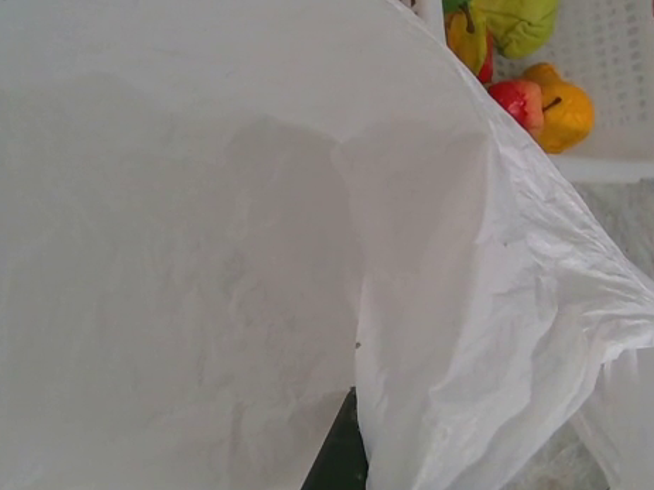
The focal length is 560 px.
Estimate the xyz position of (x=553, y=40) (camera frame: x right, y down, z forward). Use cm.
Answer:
(20.5, -18.6, 48.1)

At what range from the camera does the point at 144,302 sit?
29.2 centimetres

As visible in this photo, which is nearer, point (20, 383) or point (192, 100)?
point (20, 383)

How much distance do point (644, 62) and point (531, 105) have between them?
0.122m

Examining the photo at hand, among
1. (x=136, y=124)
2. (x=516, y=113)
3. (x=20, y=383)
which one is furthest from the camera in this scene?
(x=516, y=113)

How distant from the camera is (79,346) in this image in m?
0.281

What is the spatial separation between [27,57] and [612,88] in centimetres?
42.6

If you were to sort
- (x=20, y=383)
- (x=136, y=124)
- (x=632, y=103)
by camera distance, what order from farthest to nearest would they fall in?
(x=632, y=103), (x=136, y=124), (x=20, y=383)

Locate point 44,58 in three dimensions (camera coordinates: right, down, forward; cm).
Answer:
(-14.2, -9.4, 28.4)

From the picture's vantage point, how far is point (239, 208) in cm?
30.4

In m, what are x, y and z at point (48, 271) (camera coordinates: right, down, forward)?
(-0.136, 0.013, 0.280)

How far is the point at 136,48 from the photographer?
0.968 feet

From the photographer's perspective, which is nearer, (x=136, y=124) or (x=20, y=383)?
(x=20, y=383)

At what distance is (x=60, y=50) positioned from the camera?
0.287 meters

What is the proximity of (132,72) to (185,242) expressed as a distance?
0.093 meters

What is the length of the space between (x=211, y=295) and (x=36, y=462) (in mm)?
109

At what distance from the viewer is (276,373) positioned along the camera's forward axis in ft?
0.996

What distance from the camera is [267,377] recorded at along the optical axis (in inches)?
11.92

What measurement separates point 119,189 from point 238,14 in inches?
4.37

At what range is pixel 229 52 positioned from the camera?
29.5 cm

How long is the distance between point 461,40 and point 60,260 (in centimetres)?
27.3

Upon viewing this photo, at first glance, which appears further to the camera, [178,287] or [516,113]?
[516,113]

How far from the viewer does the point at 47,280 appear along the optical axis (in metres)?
0.280
